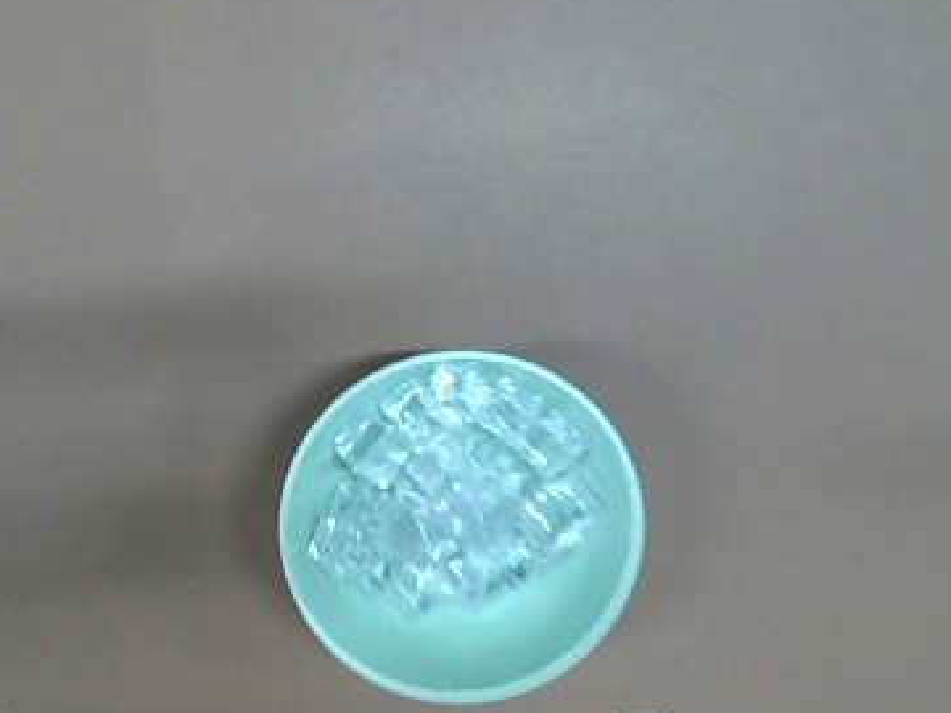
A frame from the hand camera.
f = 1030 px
With the gripper opened to 22cm, will the ice located at 463,495 fit between the fingers? Return a boolean. True
What's the camera depth reading for the bowl located at 516,653, in cm? Reply in plain English. Measured from the camera, the bowl located at 516,653 is 39.5cm away.
How far away does the ice located at 463,495 sit from the point where this was shot, in cm? Reply in plain English. The estimated depth of the ice located at 463,495 from the camera is 39.7cm.
Now find how far the ice located at 463,495 is from the bowl located at 516,653. Answer in cm. Reply in plain English. The direct distance between the bowl located at 516,653 and the ice located at 463,495 works out to 6.4cm.
